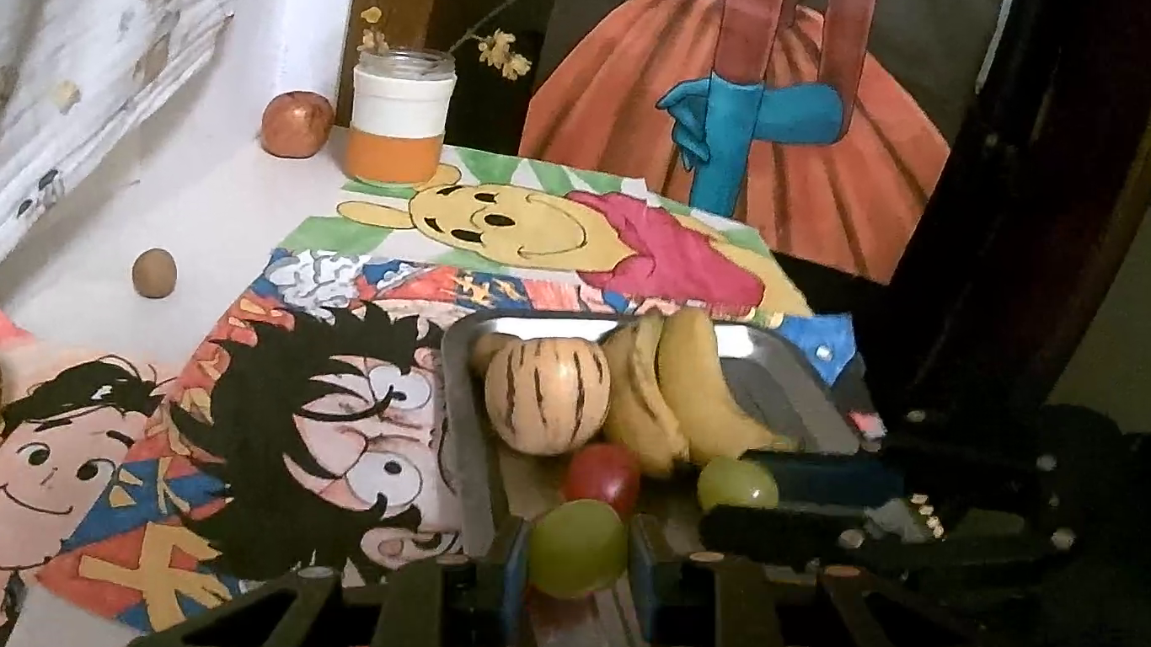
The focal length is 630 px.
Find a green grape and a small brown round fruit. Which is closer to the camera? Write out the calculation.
Green grape: pixel (578, 543), depth ≈ 15.2 cm
Small brown round fruit: pixel (297, 121), depth ≈ 45.7 cm
Depths: 15.2 < 45.7
Closer: green grape
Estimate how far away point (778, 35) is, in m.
0.674
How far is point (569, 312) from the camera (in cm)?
34.0
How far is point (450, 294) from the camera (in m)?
0.344
